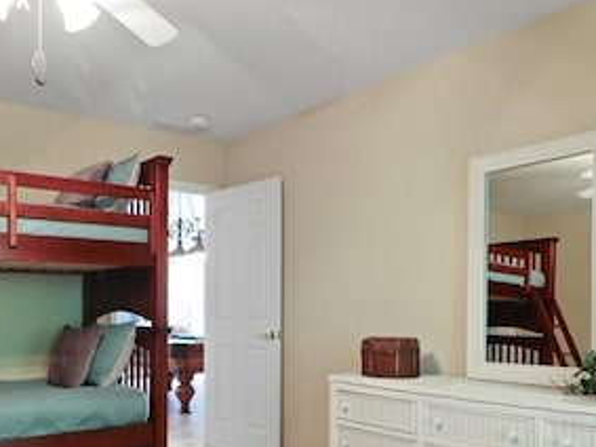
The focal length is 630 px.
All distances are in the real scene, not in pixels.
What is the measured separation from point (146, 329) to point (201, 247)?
4.32m

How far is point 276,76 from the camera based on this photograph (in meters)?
3.86

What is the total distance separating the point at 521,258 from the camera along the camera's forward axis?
3171mm

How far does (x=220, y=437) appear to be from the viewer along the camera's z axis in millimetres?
4726

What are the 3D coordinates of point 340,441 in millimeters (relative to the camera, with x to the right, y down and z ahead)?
(215, 1132, 3192)

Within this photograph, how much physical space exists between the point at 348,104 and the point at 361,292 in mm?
1195

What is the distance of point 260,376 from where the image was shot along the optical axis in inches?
177

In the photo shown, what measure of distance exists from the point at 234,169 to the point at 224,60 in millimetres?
1555

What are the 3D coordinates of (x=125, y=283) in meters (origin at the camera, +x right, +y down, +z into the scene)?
(-1.07, 0.38, 3.84)

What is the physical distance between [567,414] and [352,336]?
173cm

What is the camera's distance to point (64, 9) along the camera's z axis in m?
2.22

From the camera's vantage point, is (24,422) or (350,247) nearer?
(24,422)

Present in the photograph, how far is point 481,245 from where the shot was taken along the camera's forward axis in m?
3.31

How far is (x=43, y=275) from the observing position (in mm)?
4126

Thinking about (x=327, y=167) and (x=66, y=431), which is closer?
(x=66, y=431)

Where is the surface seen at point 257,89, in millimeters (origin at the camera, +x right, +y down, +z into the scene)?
(-261, -802, 4048)

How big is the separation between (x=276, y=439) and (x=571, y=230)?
2.38 meters

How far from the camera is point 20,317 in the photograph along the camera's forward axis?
398 cm

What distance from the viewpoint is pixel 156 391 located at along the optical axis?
3413mm

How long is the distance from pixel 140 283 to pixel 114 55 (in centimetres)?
125

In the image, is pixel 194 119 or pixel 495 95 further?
pixel 194 119
